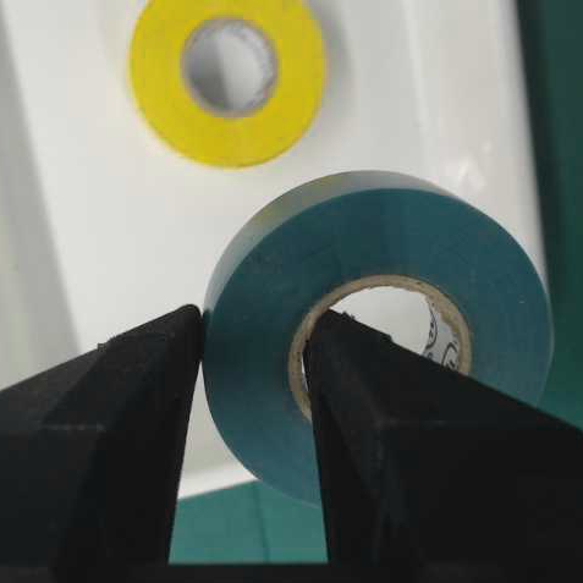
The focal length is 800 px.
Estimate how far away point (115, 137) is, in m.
0.309
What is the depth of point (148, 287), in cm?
32.1
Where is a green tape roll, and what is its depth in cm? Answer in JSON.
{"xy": [345, 232], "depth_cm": 13.8}
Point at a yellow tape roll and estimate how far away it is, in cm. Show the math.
Location: (212, 137)
Edges: (132, 83), (324, 83)
Size in pixels = 324 − 132 = 192 px
Actual size ≈ 7.3 cm
Depth = focal length × actual size / size in pixels = 800 × 7.3 / 192 = 30.4 cm
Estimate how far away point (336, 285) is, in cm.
14.2
